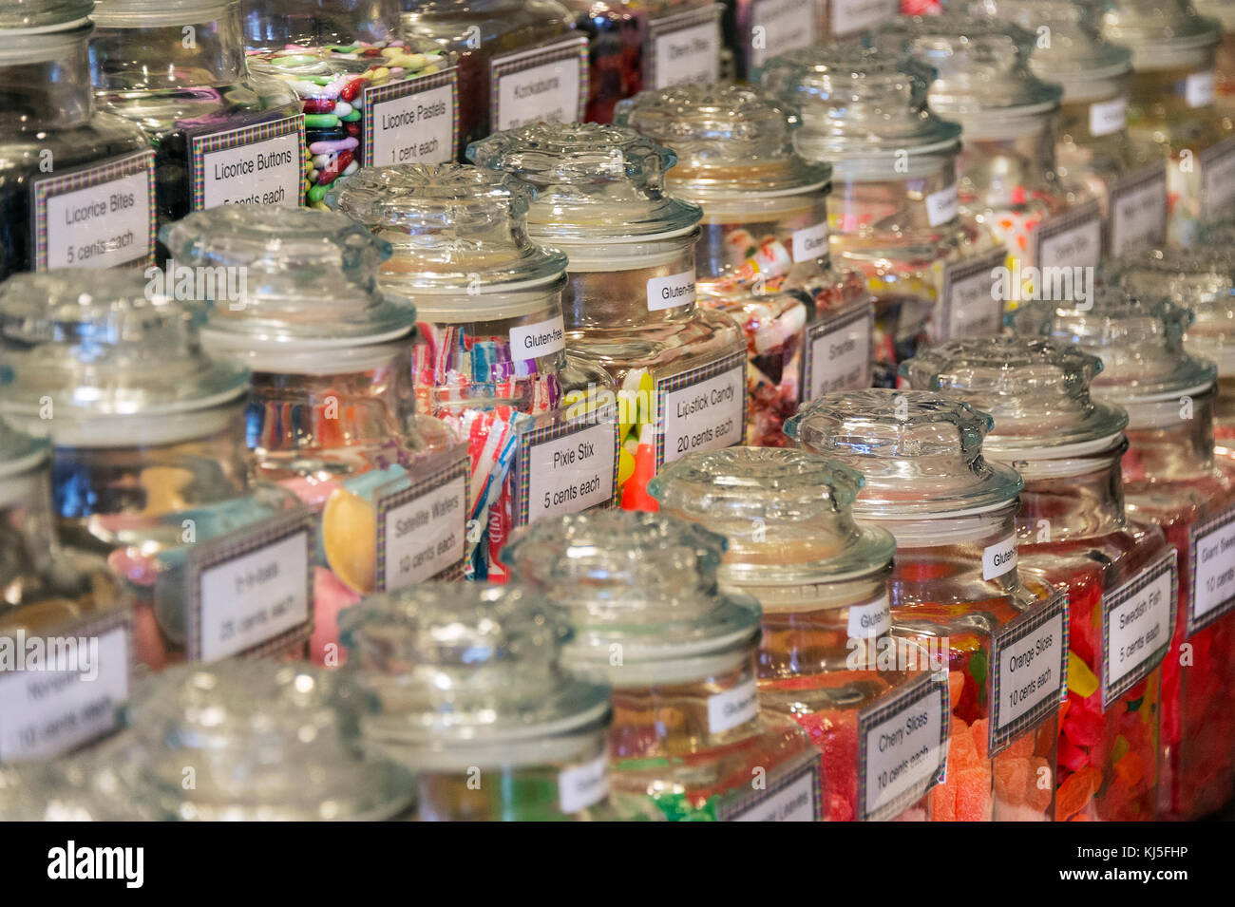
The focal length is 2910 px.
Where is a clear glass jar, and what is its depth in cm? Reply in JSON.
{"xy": [1075, 552], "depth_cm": 146.4}
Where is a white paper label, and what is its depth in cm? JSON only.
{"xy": [254, 596], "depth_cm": 116.1}
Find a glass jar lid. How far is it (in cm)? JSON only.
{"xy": [259, 746], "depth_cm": 104.6}
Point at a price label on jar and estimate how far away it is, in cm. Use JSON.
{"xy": [1137, 627], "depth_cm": 149.3}
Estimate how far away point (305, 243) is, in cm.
121.1
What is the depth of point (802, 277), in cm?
155.0
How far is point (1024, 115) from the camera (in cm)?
177.9
